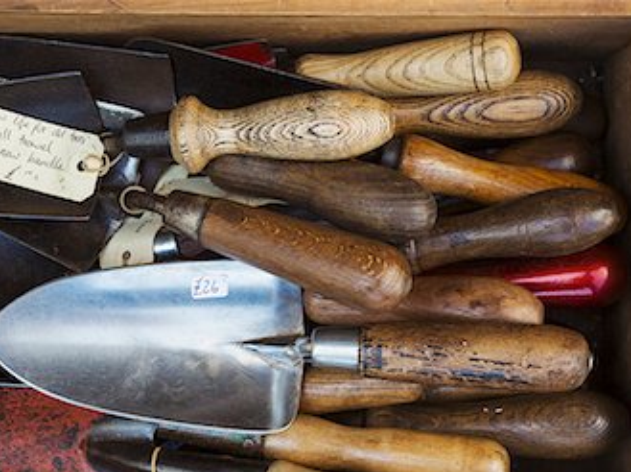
<question>The dark brown wooden handle near (x=290, y=248) — real length?
a) 0.140 metres
b) 0.273 metres</question>
<answer>a</answer>
<question>Judging from the image, how far is the rusty trowel blade near (x=2, y=459) from the stainless steel trowel blade near (x=162, y=342)?
a) 0.099 metres
b) 0.208 metres</question>
<answer>a</answer>
<question>I'd like to know the width of the dark brown wooden handle near (x=290, y=248).
a) 0.105 metres
b) 0.054 metres
c) 0.027 metres
d) 0.204 metres</question>
<answer>c</answer>
<question>Depth to the rusty trowel blade near (x=2, y=459), please.
a) 0.850 metres
b) 1.854 metres
c) 4.044 metres</question>
<answer>a</answer>
